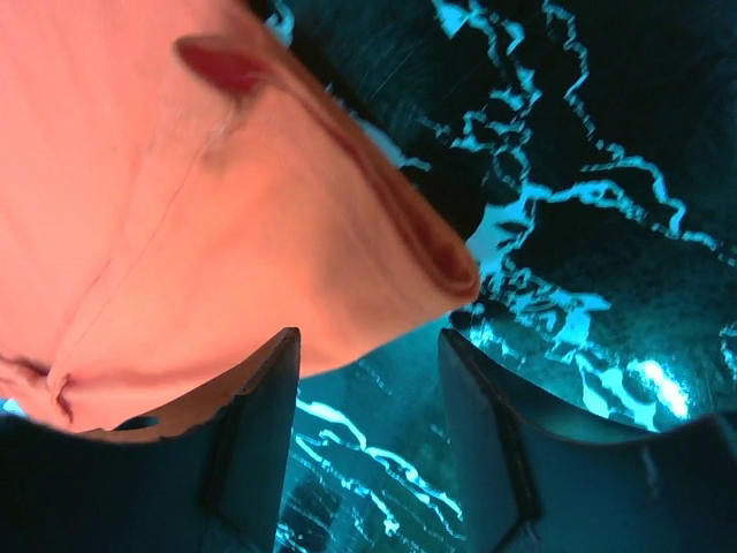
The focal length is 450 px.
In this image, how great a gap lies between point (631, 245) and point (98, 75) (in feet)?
0.57

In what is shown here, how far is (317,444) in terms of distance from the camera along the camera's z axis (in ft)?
0.83

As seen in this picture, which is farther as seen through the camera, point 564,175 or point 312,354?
point 312,354

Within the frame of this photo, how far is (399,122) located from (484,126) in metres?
0.02

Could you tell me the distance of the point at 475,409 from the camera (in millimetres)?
100

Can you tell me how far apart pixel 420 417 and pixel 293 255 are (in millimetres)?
92

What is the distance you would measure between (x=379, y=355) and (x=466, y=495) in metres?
0.08

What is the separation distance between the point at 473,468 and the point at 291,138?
0.09 metres

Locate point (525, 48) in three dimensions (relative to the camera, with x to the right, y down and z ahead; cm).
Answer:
(3.3, -5.0, 9.5)

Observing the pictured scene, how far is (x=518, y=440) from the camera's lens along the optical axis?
7.1 cm

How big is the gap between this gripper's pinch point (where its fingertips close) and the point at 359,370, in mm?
47

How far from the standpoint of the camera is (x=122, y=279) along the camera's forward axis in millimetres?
218

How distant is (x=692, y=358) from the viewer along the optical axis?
122 mm

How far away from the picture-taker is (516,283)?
0.13 m

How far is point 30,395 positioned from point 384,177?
458mm

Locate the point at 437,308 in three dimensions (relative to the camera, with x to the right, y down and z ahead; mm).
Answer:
(18, 8, 130)

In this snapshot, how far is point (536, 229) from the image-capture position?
4.67 inches

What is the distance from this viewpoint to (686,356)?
0.12 meters

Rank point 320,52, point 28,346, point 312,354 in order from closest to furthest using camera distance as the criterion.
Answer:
point 320,52 < point 312,354 < point 28,346

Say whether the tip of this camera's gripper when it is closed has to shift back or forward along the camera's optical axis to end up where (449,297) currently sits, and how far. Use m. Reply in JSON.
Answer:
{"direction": "back", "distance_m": 0.023}

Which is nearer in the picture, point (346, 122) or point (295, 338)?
point (346, 122)

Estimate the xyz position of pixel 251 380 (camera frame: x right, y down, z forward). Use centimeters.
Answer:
(-2.7, 2.2, 10.0)

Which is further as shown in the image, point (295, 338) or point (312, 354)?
point (312, 354)

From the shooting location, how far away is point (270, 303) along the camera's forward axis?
0.583 ft

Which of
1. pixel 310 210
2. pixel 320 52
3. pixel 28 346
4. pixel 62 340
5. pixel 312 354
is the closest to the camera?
pixel 320 52

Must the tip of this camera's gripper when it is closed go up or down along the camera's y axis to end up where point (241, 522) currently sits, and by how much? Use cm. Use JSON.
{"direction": "down", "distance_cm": 2.6}

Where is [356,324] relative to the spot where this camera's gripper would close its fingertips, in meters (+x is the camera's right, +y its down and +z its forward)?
(-0.004, -0.004, 0.009)
